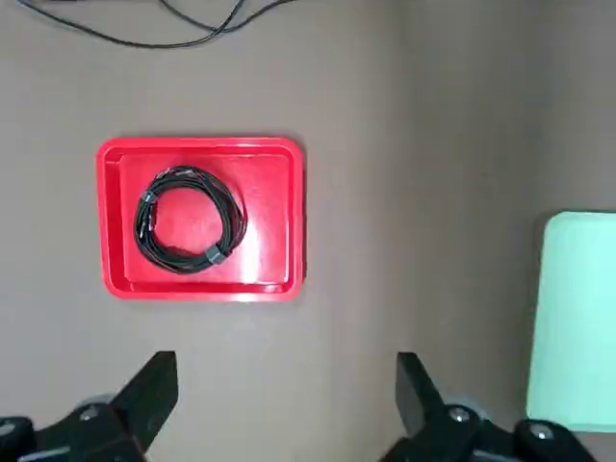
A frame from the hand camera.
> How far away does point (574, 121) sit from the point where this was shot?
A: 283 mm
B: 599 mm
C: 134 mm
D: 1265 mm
B
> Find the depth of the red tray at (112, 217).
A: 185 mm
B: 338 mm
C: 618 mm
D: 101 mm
C
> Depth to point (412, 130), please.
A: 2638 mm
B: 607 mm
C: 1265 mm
B
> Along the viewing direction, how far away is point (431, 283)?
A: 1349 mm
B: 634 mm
B
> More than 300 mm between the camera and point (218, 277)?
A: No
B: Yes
B
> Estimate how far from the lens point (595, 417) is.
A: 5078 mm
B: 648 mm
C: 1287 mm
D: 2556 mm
B
